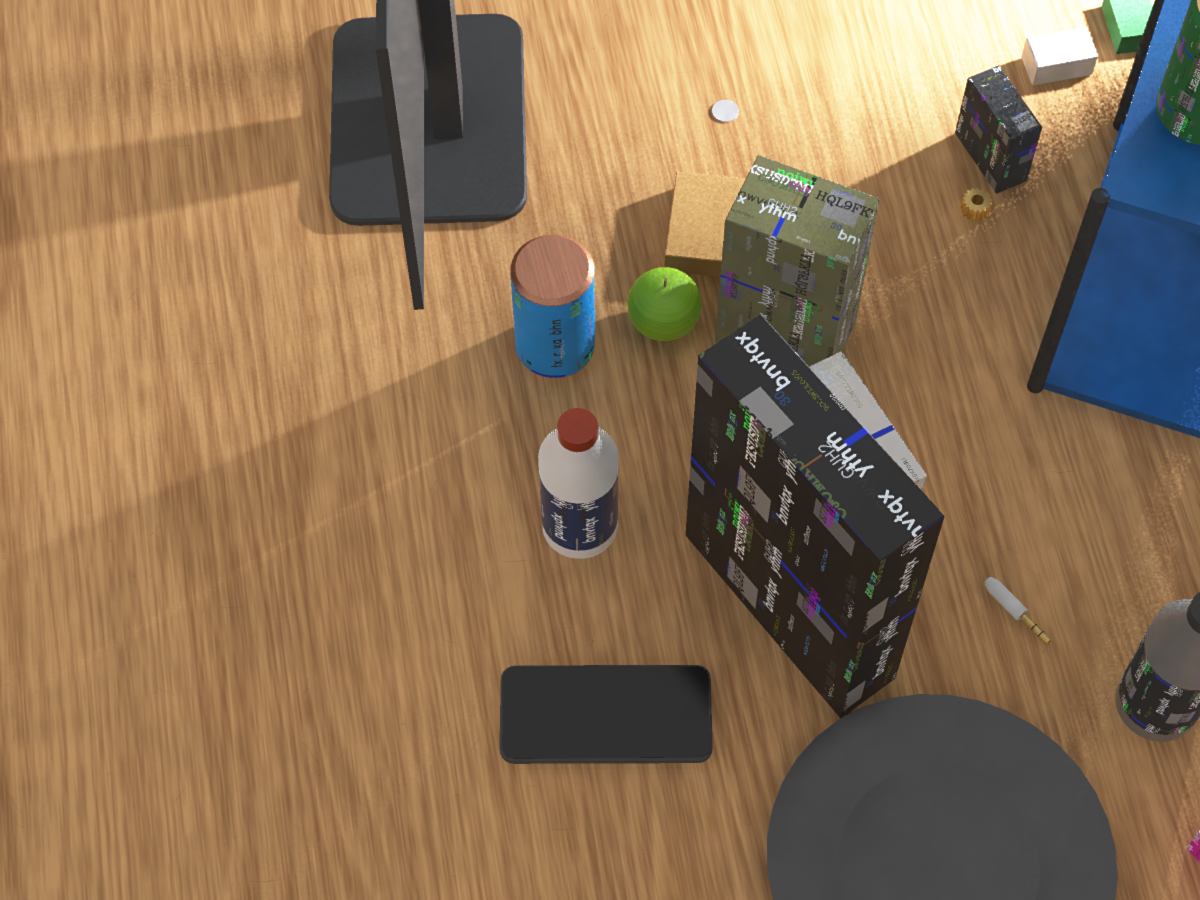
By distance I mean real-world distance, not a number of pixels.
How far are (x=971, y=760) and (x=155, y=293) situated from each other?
77.7 cm

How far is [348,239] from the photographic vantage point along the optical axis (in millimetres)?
1908

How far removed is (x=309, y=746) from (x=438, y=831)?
120mm

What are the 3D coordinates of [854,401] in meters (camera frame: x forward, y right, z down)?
(1.744, 0.199, -0.038)

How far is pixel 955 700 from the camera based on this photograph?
1.70 metres

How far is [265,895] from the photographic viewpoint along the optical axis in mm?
1641

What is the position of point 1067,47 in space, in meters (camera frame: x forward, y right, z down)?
(1.965, 0.411, -0.354)

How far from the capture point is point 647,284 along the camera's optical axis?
1.82 meters

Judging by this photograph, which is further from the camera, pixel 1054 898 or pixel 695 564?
pixel 695 564

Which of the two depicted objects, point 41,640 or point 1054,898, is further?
point 41,640

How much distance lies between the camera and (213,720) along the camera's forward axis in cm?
170.4

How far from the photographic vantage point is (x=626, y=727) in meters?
1.69

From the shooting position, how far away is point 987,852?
64.96 inches

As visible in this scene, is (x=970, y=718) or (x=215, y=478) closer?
(x=970, y=718)

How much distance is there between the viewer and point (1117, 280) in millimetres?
1874

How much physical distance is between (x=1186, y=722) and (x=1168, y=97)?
1.511ft

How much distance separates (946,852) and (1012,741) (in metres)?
0.10
